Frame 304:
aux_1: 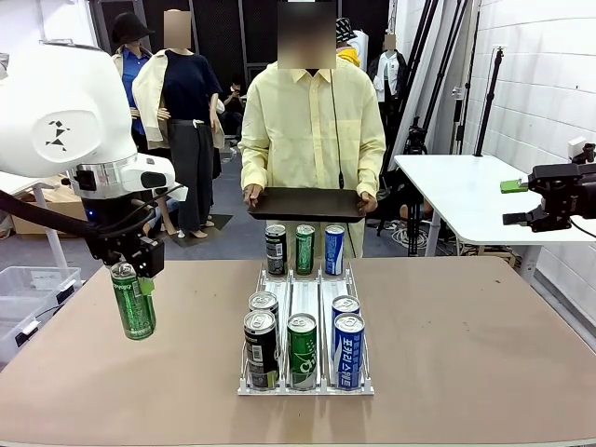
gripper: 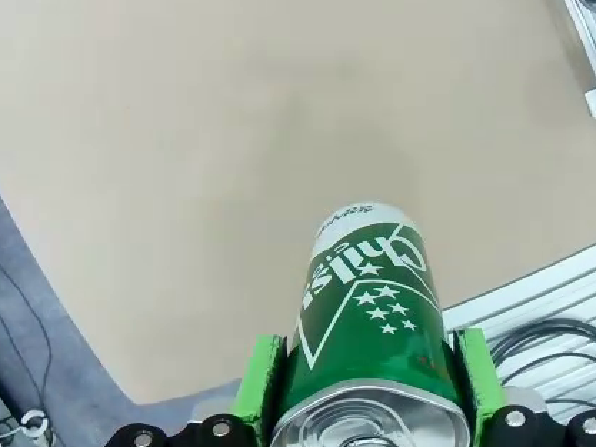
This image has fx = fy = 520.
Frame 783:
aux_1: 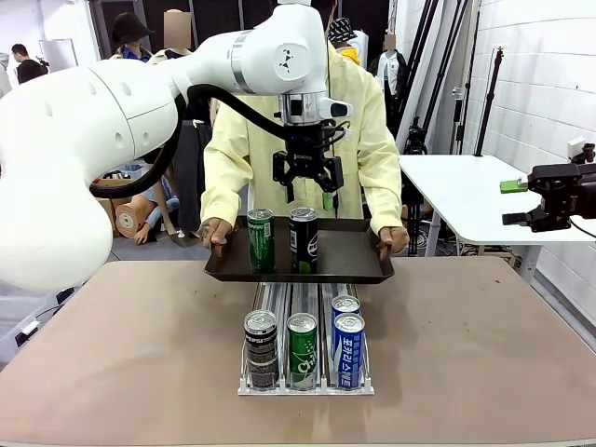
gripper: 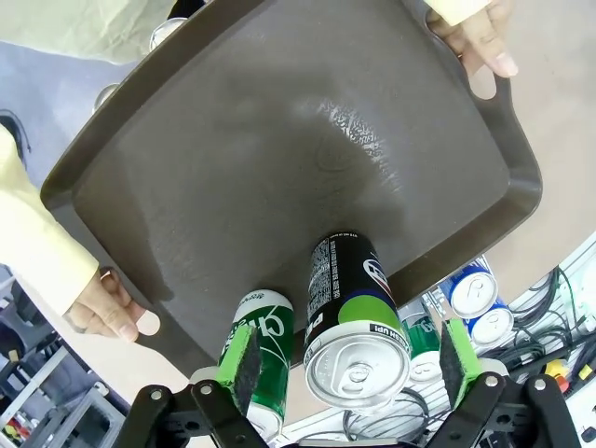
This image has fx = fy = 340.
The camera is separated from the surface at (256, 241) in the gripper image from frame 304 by 40.5 centimeters.
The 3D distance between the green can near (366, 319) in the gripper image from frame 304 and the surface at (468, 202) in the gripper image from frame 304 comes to 25.9 centimeters.
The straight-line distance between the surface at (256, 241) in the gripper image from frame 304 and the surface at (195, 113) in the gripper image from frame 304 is 10.9 centimeters.
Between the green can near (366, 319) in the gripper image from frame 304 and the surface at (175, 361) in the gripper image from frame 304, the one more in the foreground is the green can near (366, 319) in the gripper image from frame 304.
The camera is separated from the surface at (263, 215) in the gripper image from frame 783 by 26.9 centimeters.
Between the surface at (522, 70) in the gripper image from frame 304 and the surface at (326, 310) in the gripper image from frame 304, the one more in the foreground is the surface at (326, 310) in the gripper image from frame 304.
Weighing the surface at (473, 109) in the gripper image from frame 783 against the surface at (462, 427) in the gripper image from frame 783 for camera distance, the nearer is the surface at (462, 427) in the gripper image from frame 783.
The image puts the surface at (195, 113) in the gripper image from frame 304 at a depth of 37.9 centimeters.
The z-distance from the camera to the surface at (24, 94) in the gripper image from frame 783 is 123.3 centimeters.
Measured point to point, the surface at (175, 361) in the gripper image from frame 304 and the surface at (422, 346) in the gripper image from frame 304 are 38.7 centimeters apart.
